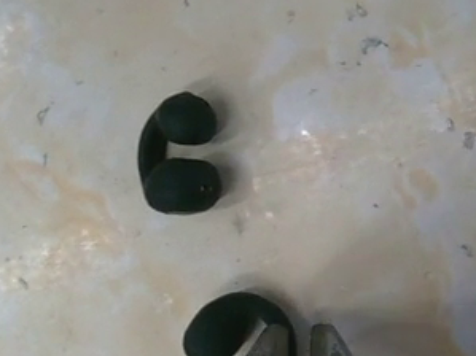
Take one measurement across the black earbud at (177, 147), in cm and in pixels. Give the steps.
Physical size: about 2.6 cm
Edges: (173, 96), (183, 213)
Size in pixels = sqrt((183 - 173)^2 + (213 - 96)^2) = 117 px
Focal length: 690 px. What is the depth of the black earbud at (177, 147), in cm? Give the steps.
Distance = focal length * physical size / size in pixels = 690 * 2.6 / 117 = 15.3 cm
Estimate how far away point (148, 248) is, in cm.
17.1
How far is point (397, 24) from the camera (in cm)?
13.9
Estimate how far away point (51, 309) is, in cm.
18.6
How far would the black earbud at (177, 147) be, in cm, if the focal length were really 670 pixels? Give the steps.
Distance = focal length * physical size / size in pixels = 670 * 2.6 / 117 = 14.9 cm
